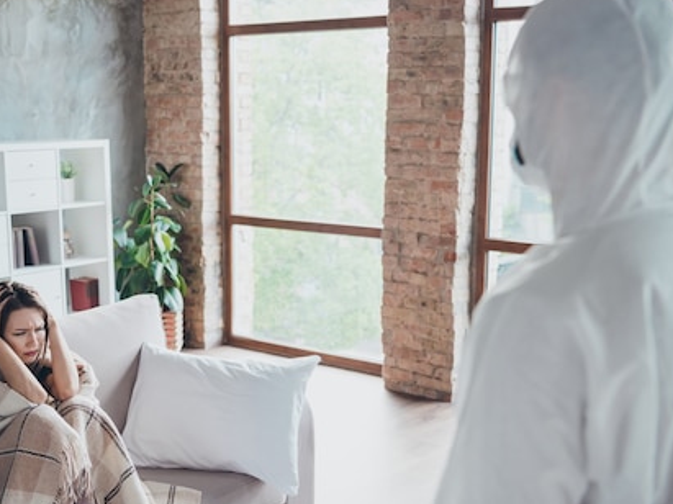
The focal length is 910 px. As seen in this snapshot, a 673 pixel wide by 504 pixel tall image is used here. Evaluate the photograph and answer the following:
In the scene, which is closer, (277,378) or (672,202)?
(672,202)

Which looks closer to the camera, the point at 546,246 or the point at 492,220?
the point at 546,246

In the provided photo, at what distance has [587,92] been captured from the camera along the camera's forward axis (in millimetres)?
1157

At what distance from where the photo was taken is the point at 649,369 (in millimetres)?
1078

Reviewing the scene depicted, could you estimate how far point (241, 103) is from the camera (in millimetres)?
6142

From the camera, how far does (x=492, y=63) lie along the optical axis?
4.92 m

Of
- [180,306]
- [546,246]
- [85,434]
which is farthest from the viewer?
[180,306]

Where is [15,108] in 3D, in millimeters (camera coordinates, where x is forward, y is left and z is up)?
(5503, 1945, 868)

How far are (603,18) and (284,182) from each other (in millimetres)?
4882

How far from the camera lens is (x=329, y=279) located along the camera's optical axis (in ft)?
19.1

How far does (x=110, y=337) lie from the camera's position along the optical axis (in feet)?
10.0

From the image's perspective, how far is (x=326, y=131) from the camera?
5746 millimetres

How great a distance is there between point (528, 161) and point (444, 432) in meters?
3.47

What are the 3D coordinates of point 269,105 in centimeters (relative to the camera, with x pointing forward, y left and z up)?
(602, 44, 97)

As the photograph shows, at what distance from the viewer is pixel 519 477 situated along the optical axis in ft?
3.63

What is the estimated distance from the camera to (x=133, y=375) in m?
3.06

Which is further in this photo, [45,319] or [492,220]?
[492,220]

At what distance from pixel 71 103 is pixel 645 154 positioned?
5156 mm

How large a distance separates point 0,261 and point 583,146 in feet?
14.5

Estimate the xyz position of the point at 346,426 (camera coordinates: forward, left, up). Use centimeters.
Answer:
(465, -5, -89)

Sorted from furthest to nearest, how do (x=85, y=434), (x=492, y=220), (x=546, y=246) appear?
(x=492, y=220) > (x=85, y=434) > (x=546, y=246)

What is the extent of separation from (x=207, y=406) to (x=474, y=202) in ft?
8.50

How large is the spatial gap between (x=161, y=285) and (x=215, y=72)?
4.82 feet
